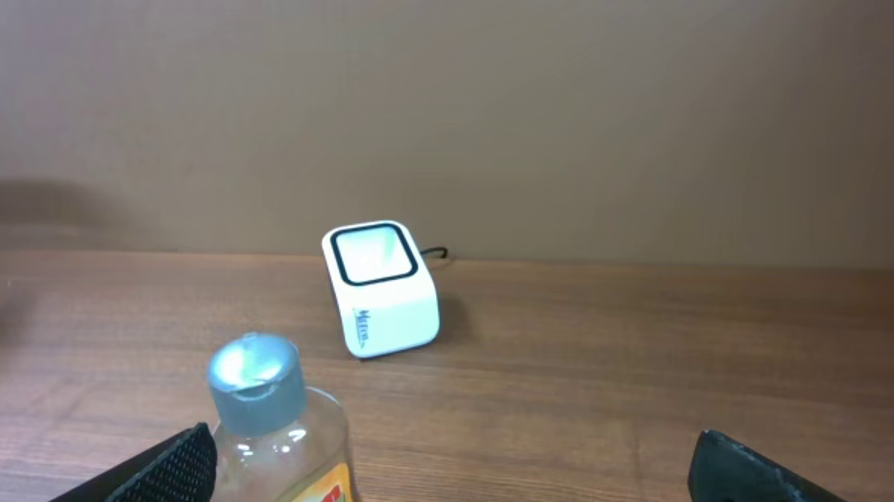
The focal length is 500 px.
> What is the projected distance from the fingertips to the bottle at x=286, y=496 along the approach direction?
About 58 millimetres
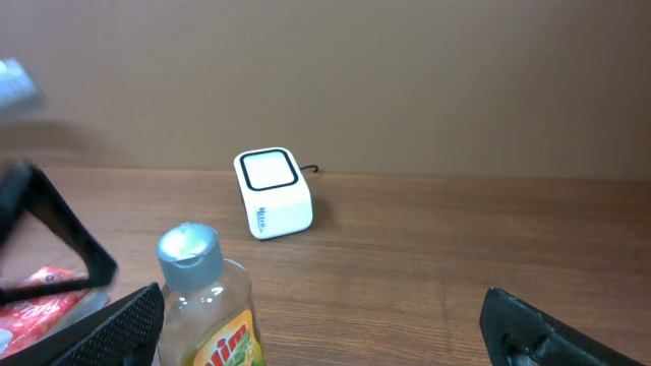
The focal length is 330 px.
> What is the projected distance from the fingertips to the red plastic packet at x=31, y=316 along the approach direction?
About 72 millimetres
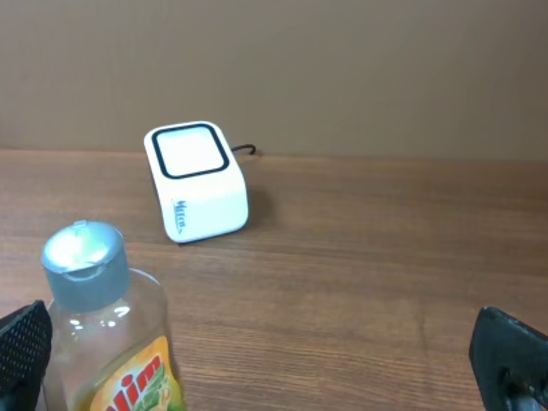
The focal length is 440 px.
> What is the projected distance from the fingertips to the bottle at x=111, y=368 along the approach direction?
About 57 millimetres
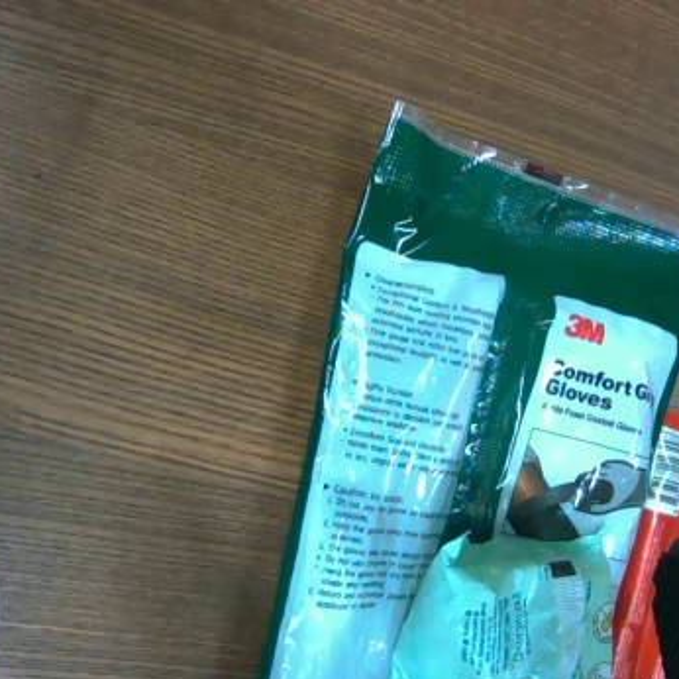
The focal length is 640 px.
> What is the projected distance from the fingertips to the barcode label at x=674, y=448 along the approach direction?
About 128 millimetres
